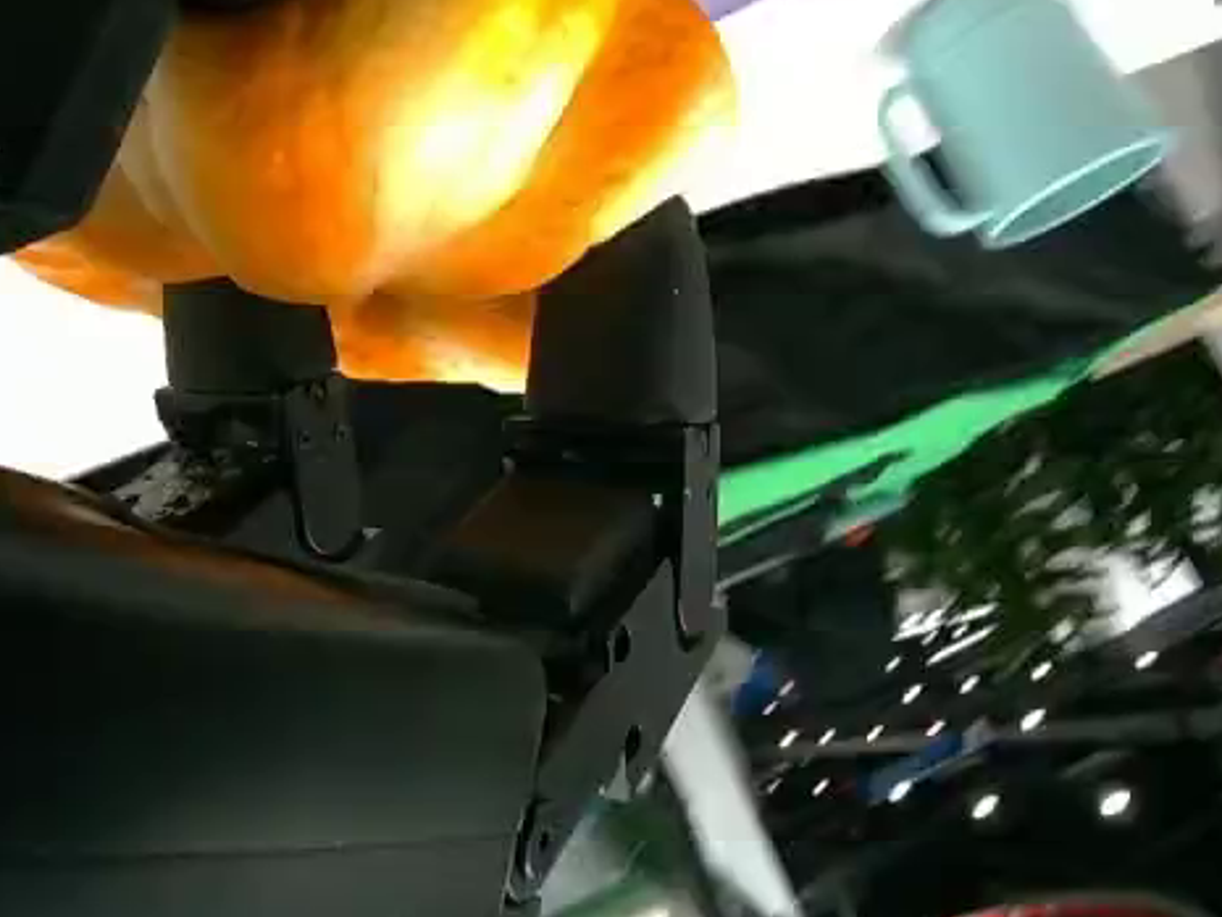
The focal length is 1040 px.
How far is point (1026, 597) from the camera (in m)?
4.010
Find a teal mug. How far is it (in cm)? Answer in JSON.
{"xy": [1044, 130], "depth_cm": 38.4}
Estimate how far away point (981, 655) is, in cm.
411.8
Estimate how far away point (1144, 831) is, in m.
3.978
